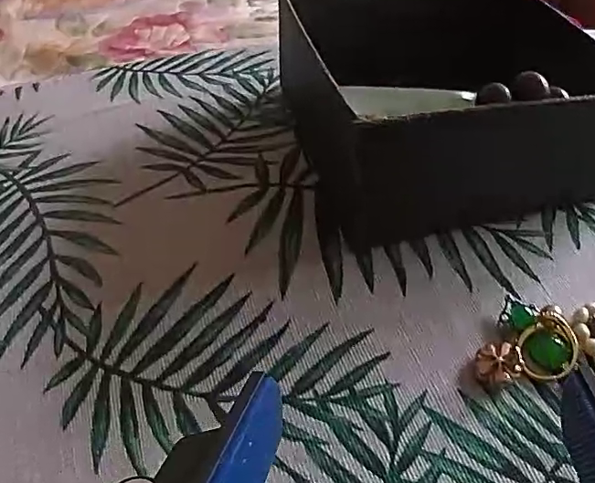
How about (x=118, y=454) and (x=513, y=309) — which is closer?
(x=118, y=454)

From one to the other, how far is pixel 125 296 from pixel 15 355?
46mm

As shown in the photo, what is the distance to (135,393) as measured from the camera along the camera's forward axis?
0.165m

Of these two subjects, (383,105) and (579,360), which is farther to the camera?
(383,105)

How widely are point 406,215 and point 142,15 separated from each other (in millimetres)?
1105

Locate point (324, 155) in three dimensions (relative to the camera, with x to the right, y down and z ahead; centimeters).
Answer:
(1.0, -3.2, 21.2)

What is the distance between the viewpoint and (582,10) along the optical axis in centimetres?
159.4

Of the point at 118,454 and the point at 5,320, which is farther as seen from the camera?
the point at 5,320

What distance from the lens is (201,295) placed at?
192mm

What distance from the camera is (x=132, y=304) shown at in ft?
0.621

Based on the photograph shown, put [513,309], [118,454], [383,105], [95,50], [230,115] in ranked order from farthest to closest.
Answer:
[95,50] > [230,115] > [383,105] > [513,309] > [118,454]

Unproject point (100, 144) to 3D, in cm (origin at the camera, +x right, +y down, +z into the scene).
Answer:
(-9.8, -4.6, 26.0)

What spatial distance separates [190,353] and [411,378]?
7.0 centimetres

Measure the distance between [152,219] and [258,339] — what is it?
7.3 cm

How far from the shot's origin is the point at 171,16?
1102 millimetres

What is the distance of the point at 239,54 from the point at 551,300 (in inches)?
8.96

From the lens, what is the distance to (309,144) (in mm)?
232

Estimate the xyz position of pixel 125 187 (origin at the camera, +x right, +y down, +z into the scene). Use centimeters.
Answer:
(-7.5, -2.3, 23.5)

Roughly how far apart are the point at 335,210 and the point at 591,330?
0.103 meters

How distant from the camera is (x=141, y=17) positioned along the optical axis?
1110mm

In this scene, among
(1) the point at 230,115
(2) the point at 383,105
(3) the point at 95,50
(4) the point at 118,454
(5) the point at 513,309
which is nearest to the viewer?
(4) the point at 118,454

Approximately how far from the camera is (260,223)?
0.707 feet

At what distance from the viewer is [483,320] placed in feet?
0.584
